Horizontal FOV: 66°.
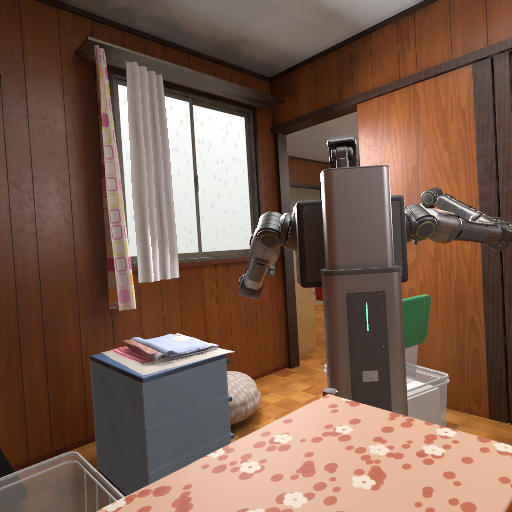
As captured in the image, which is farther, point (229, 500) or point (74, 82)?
point (74, 82)

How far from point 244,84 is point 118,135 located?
1.17 m

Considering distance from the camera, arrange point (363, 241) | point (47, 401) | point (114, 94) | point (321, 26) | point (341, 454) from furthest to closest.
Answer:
point (321, 26) > point (114, 94) > point (47, 401) > point (363, 241) > point (341, 454)

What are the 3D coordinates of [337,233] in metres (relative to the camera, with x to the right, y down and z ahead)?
(0.247, -0.068, 1.185)

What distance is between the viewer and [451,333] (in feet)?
7.43

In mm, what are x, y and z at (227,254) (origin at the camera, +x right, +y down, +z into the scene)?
(-213, -11, 2931)

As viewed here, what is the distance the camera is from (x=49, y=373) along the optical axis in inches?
79.84

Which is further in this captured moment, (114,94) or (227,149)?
(227,149)

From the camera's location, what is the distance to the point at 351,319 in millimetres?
1171

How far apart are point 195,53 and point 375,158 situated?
4.669ft

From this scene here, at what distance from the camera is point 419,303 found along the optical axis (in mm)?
1977

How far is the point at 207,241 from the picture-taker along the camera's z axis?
9.239 ft

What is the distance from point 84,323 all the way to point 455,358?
2108mm

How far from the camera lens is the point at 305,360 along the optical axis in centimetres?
344.8

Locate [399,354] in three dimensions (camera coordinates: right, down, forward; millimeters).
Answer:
(430, 295, 1173)

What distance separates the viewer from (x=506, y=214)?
6.663 ft

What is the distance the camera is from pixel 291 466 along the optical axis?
1.002ft

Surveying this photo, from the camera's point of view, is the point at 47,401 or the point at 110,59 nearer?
the point at 47,401

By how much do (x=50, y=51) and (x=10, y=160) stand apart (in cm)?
63.9

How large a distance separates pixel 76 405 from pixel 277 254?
146.8 centimetres

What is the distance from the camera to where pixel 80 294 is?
2144 mm

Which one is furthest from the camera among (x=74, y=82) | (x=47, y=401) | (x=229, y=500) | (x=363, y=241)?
(x=74, y=82)

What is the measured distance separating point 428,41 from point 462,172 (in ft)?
2.67
